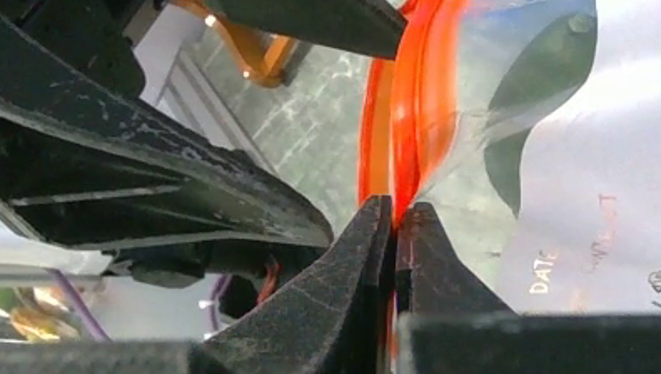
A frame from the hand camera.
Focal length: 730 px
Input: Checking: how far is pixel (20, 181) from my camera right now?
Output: 0.191 m.
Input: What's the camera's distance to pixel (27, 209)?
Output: 0.195 m.
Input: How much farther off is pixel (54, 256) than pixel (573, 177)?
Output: 0.381 m.
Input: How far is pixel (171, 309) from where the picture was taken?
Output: 0.779 m.
